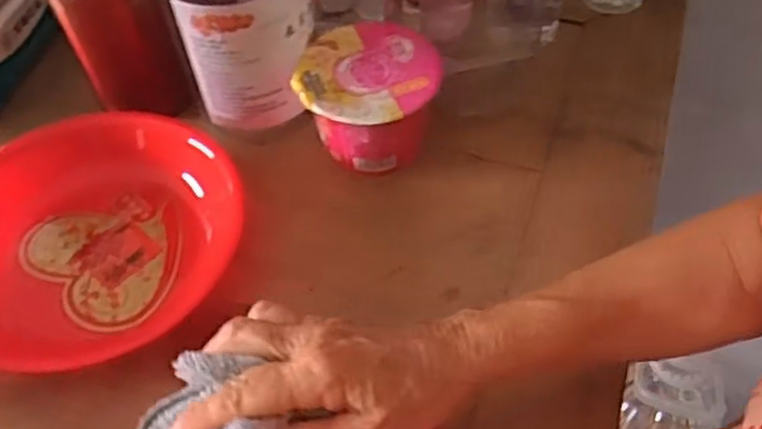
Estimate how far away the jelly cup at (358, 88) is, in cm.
52.5
